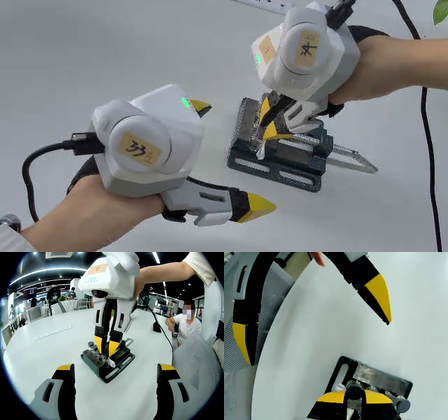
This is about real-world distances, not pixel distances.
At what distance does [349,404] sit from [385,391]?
0.051 m

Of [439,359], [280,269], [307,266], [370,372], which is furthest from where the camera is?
[307,266]

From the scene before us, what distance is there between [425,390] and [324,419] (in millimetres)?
210

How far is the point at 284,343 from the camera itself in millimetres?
216

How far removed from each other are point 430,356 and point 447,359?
53mm

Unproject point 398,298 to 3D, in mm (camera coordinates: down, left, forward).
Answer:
(-75, -123, 204)

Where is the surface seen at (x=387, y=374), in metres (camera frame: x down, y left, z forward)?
(0.053, -0.069, 0.143)

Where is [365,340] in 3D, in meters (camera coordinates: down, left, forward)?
(0.008, -0.049, 0.196)

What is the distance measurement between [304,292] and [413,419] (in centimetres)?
34.4

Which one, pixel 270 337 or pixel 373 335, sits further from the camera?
pixel 270 337

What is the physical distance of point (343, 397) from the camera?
0.087 m

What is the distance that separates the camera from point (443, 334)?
17.5 cm

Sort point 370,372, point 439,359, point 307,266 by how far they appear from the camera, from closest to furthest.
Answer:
point 370,372 < point 439,359 < point 307,266

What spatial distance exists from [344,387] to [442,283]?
349 mm

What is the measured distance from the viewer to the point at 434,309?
7.39 inches

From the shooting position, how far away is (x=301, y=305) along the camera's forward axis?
22.7 cm

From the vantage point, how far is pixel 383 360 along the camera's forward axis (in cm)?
18.5

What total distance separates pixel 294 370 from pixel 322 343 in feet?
0.245

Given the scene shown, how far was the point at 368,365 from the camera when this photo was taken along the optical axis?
0.614ft

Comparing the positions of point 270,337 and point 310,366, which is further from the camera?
point 270,337

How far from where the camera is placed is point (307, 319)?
0.718 ft

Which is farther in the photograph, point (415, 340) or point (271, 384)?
point (271, 384)

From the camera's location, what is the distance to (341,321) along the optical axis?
20.9cm
